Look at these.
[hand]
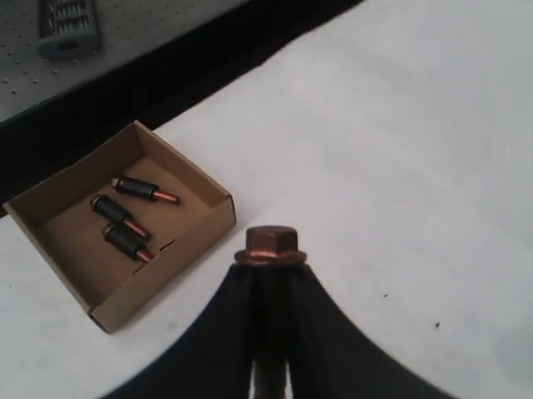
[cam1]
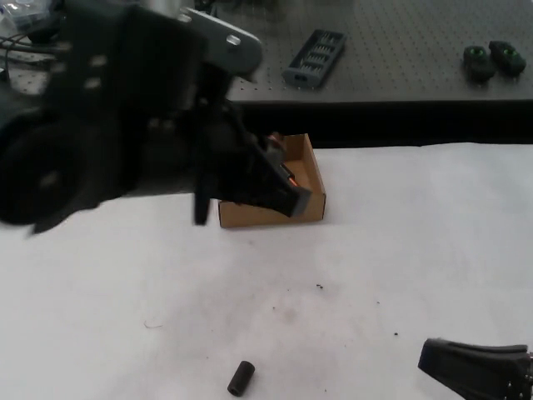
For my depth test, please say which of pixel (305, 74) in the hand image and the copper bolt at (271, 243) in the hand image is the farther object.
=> I think pixel (305, 74) in the hand image.
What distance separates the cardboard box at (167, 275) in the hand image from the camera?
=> That's 33.1 cm.
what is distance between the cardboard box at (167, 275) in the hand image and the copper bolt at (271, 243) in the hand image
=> About 24.4 cm.
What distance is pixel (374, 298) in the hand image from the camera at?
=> About 32.7 cm.
